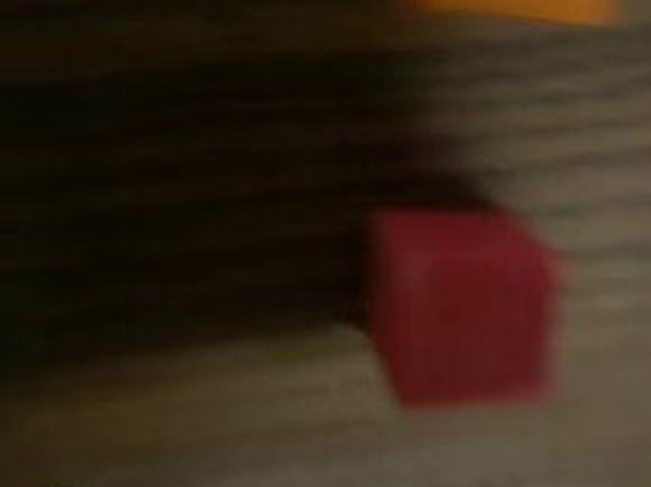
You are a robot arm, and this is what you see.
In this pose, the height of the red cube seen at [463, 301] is three centimetres.
